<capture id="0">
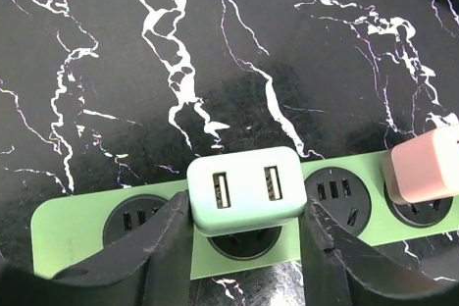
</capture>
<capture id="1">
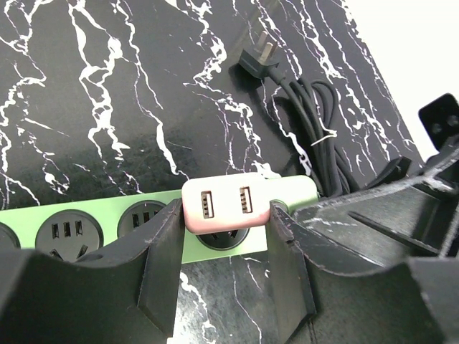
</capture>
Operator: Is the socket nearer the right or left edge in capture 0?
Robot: Left.
